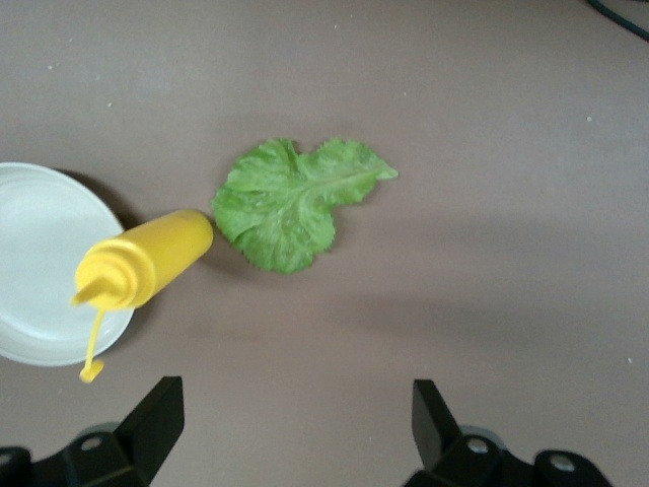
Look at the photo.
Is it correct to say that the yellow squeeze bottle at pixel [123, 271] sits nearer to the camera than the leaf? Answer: yes
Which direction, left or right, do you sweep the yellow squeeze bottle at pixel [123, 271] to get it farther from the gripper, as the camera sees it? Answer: left
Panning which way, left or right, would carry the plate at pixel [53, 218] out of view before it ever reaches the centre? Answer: right
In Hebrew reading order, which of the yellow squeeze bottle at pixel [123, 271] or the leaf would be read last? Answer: the yellow squeeze bottle
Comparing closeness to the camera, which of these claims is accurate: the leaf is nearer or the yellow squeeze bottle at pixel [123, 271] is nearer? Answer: the yellow squeeze bottle is nearer
